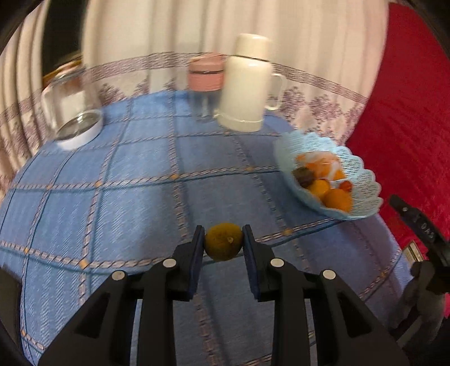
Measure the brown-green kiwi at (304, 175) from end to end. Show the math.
Physical span ≈ 2.8 cm
Opposite edges: (299, 167), (310, 185)
Span in the image = √((310 − 299)² + (185 − 167)²) = 21 px
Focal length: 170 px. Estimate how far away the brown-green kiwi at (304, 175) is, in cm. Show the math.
Depth = focal length × physical span / span in the image = 170 × 2.8 / 21 = 22.7 cm
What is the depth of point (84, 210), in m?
0.184
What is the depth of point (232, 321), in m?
0.122
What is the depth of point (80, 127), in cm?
30.5
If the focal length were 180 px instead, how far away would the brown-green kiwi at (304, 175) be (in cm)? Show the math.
Depth = focal length × physical span / span in the image = 180 × 2.8 / 21 = 24.0 cm
